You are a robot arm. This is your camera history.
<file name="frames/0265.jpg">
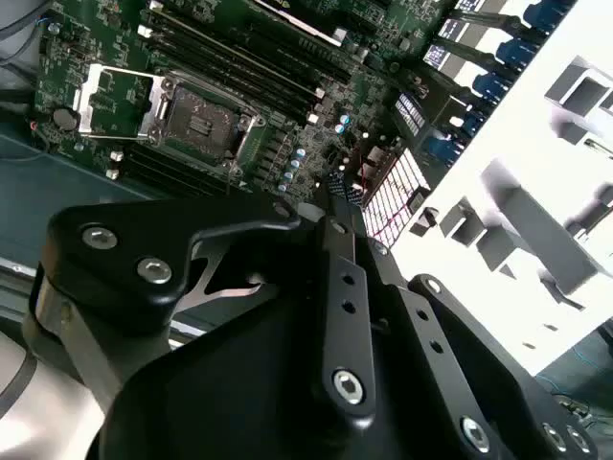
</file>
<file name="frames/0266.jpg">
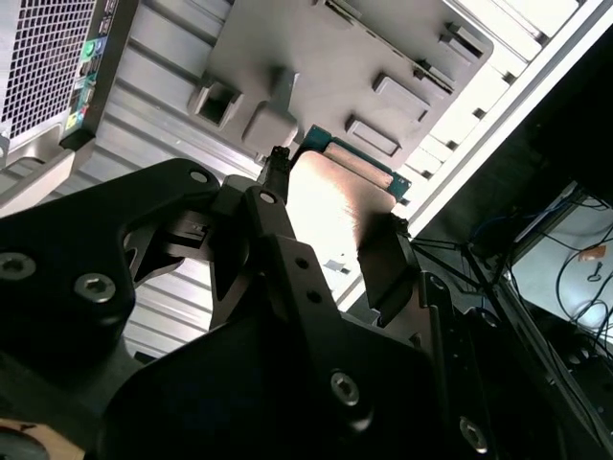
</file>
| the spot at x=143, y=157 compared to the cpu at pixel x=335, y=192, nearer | the cpu at pixel x=335, y=192 |
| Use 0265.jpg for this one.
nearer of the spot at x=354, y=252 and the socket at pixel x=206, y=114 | the spot at x=354, y=252 |
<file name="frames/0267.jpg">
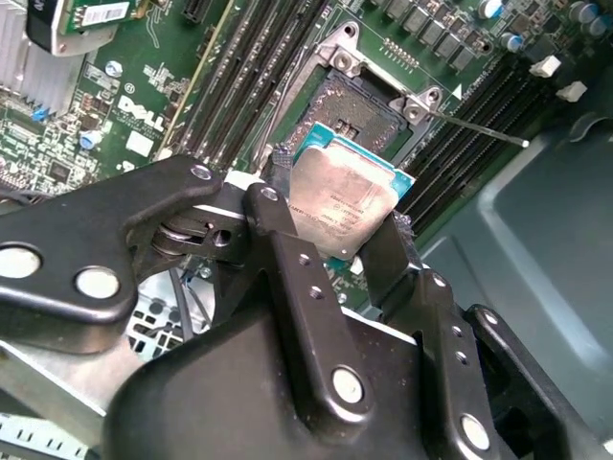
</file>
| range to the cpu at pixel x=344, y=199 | 5.6 inches |
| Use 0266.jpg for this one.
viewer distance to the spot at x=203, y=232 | 4.1 inches |
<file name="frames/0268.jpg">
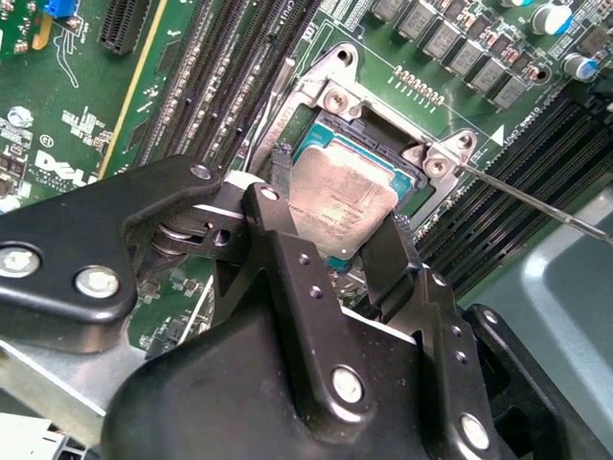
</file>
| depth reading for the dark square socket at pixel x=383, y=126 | 5.6 inches |
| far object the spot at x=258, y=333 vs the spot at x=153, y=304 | the spot at x=153, y=304 |
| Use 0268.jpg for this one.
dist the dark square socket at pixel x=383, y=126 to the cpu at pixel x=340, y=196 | 1.2 inches |
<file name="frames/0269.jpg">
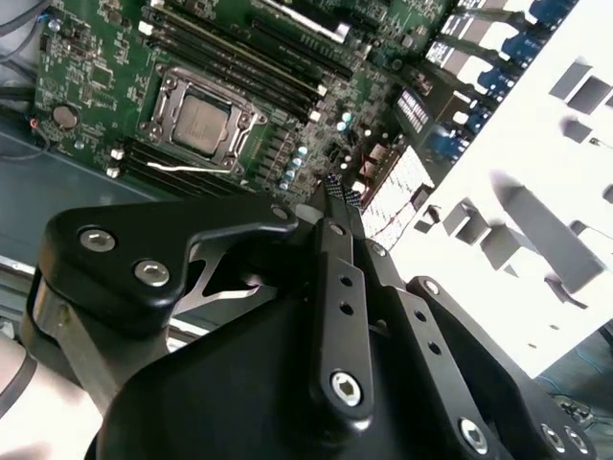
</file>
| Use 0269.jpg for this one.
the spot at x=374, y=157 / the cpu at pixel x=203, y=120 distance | 6.1 inches |
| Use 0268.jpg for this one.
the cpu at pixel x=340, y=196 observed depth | 5.7 inches |
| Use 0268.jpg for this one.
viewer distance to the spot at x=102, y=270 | 2.4 inches |
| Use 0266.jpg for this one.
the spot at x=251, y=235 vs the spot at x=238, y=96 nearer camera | the spot at x=251, y=235 |
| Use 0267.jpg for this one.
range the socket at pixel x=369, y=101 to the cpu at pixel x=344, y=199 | 3.3 inches |
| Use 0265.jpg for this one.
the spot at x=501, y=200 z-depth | 15.5 inches |
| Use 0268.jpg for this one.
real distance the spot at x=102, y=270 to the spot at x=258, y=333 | 1.1 inches |
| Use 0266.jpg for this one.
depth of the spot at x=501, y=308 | 44.0 inches |
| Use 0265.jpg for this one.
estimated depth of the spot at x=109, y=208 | 3.3 inches |
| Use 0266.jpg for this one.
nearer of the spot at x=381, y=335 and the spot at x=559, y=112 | the spot at x=381, y=335 |
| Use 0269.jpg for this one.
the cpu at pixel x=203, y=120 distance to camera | 13.1 inches |
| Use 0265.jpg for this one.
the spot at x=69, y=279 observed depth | 2.7 inches |
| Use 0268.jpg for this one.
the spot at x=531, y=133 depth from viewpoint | 5.6 inches |
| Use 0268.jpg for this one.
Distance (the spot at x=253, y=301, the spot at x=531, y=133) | 4.9 inches |
